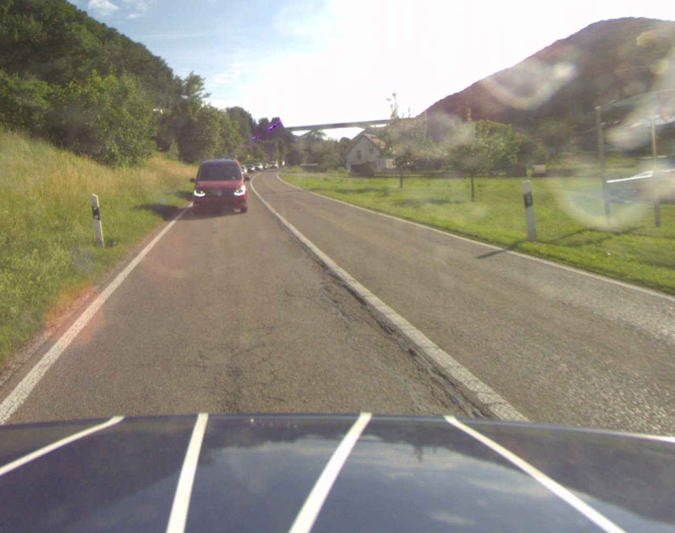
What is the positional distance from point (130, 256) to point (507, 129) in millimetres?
84455

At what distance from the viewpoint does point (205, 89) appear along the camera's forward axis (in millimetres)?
63656

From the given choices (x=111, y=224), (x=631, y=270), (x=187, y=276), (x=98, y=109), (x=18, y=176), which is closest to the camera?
(x=187, y=276)

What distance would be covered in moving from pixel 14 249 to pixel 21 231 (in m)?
0.76

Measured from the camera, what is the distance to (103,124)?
24047mm

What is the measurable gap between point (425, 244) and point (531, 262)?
1.87m

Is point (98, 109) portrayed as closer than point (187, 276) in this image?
No

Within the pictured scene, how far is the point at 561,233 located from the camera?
44.8 feet

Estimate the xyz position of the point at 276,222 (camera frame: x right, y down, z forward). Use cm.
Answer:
(-178, -119, 1361)

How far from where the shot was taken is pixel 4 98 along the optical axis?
110 feet

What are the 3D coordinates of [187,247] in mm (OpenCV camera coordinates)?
(-3088, -313, 9566)

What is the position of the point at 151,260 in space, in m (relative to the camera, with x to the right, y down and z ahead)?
(-3.33, -0.04, 8.23)

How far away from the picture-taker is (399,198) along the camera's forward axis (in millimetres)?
24910

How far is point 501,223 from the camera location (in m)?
15.4

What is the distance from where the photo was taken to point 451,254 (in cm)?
913

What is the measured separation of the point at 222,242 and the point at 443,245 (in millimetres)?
4327

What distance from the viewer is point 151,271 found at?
24.1ft

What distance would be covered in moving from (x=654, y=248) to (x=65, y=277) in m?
11.0

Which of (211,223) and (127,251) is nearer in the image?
(127,251)

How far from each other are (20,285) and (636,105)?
48.8ft

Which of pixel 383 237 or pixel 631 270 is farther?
pixel 383 237

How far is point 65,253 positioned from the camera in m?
7.11

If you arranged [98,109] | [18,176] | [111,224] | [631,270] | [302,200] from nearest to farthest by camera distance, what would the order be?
[631,270] → [111,224] → [18,176] → [302,200] → [98,109]
